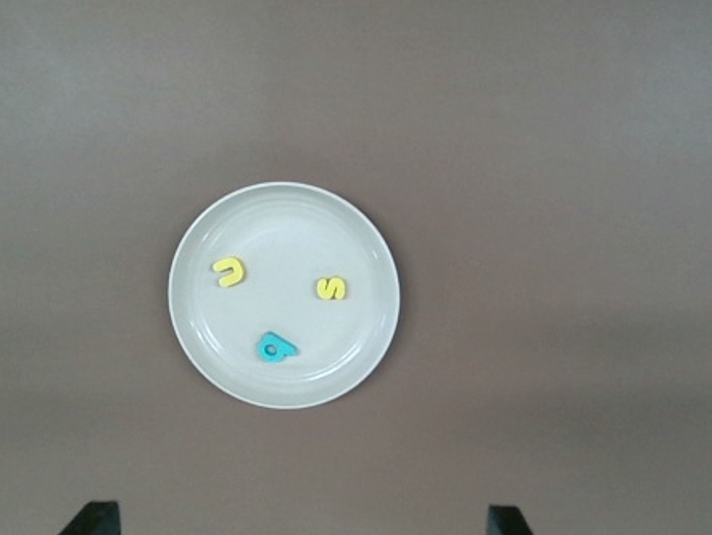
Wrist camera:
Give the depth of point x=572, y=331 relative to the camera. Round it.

22 inches

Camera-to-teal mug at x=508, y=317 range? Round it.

not visible

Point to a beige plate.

x=313, y=376

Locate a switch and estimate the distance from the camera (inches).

not in view

